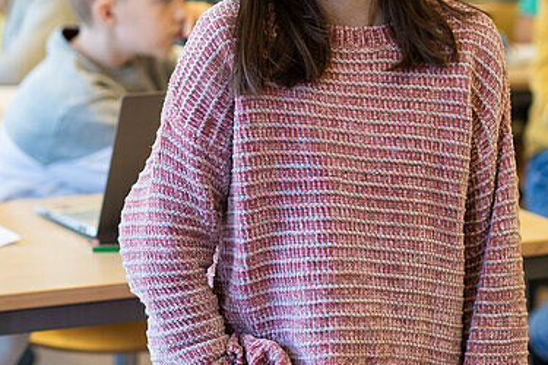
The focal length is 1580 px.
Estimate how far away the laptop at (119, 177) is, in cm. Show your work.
Opposite edges: (158, 93), (79, 234)
True size ≈ 20.8 cm
Size in the image = √((158 − 79)² + (234 − 93)²) = 162 px
Depth = focal length × true size ÷ size in the image = 1580 × 20.8 ÷ 162 = 202.9 cm
